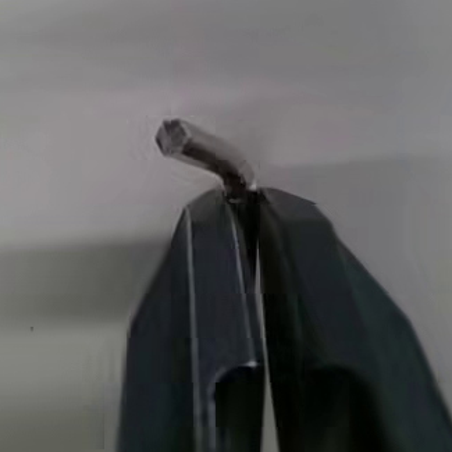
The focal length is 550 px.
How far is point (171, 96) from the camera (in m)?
0.101
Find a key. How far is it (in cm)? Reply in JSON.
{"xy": [202, 149], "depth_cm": 9.9}
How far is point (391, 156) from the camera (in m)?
0.106
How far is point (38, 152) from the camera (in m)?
0.099
